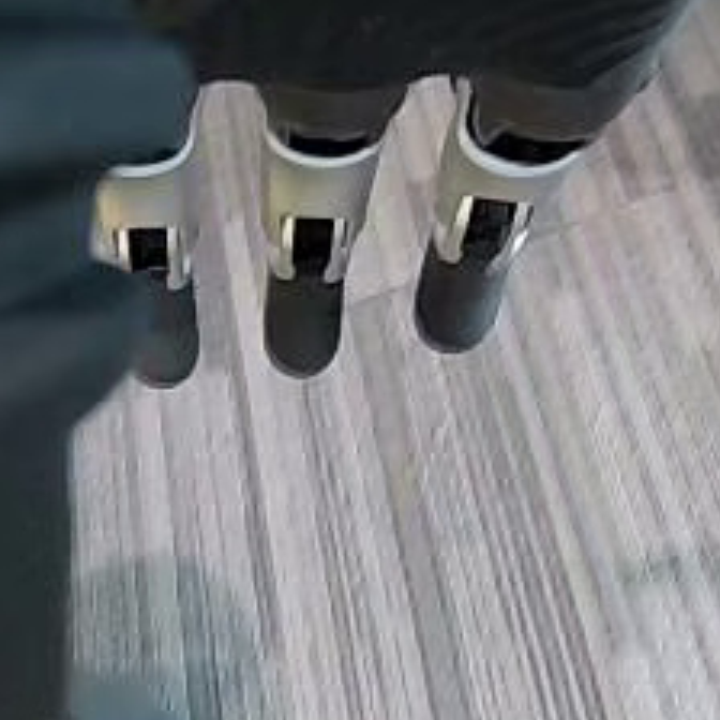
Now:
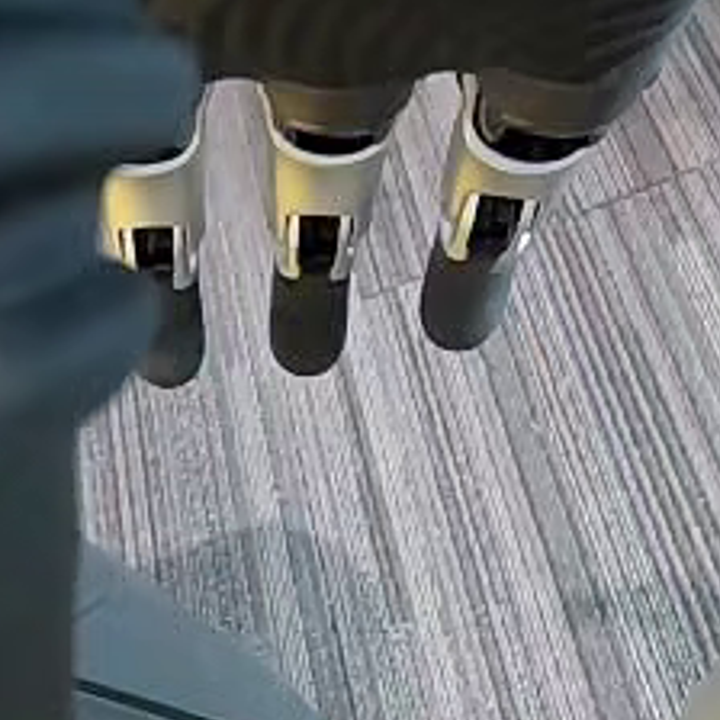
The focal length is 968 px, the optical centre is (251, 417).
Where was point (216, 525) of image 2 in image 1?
[115, 552]
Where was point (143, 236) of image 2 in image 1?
on the gripper
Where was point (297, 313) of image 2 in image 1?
on the gripper
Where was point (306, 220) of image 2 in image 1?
on the gripper
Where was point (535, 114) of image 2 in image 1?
on the gripper
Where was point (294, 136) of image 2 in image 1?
on the gripper
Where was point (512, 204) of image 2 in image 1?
on the gripper
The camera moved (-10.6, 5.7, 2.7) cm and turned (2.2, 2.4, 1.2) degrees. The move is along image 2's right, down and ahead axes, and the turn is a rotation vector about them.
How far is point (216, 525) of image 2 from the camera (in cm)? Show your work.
Match in image 1: (115, 552)
Lens distortion: small
With the camera's turn undone = (115, 552) rotated by (-2.2, -2.4, -1.2) degrees = (76, 594)
Disparity in x = 76 - 216 = -140 px
Pixels from centre = 76 - 251 = -175 px
Depth = (focal length × move right - pixels from centre × move ahead) / disparity = (968 × (-10.6) - (-175) × 2.7) / (-140) = (-10260.8 - (-472.5)) / (-140) = -9788.3 / (-140) = 69.9 cm
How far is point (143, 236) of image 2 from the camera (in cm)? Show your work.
Match in image 1: it moves with the camera, so can't triangulate
Estimated depth ≈ 13.5 cm
